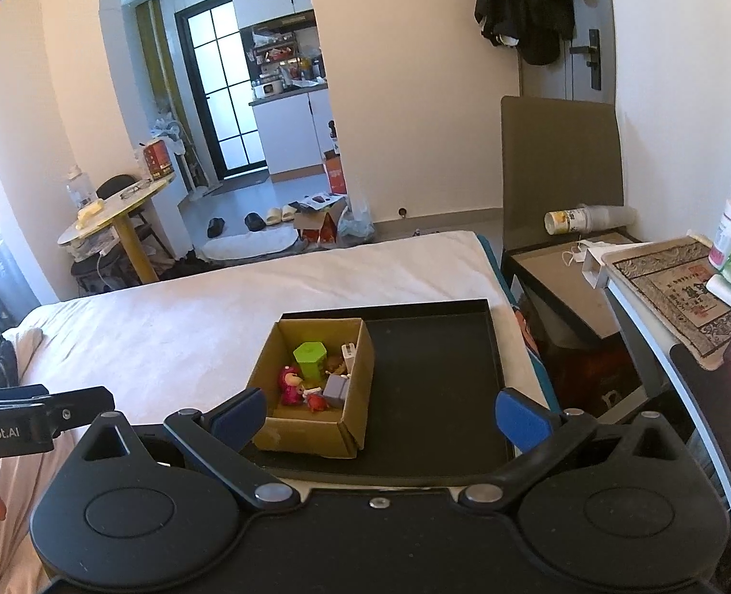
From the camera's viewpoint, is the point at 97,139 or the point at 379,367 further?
the point at 97,139

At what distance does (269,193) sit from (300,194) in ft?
1.039

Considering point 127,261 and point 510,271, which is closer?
point 510,271

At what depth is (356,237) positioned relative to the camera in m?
1.598

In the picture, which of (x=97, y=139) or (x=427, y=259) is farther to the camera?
(x=97, y=139)

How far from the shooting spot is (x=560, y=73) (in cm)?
90.5

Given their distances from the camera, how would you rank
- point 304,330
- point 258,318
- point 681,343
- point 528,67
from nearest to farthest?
point 681,343, point 304,330, point 258,318, point 528,67

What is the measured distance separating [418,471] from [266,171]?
3.006 meters

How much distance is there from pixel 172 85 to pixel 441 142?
2527 millimetres

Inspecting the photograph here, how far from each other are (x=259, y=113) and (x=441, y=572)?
9.106ft

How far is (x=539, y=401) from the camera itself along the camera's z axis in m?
0.428

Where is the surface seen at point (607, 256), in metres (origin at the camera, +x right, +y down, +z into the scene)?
(0.263, -0.046, 0.325)

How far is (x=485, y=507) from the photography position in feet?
0.163

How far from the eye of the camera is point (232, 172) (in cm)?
302.7

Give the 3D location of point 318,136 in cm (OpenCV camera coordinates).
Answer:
(-35.0, -117.4, 242.8)

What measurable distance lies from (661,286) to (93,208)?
4.641 feet

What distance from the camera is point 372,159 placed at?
4.984ft

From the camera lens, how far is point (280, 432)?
1.295 ft

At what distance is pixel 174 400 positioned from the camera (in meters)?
0.546

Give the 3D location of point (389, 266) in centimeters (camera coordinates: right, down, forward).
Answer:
(5.1, -6.5, 75.0)

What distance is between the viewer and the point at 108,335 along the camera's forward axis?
74.9 cm

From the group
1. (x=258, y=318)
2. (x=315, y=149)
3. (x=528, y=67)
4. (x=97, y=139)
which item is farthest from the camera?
(x=315, y=149)

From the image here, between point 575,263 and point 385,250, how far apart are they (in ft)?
1.401
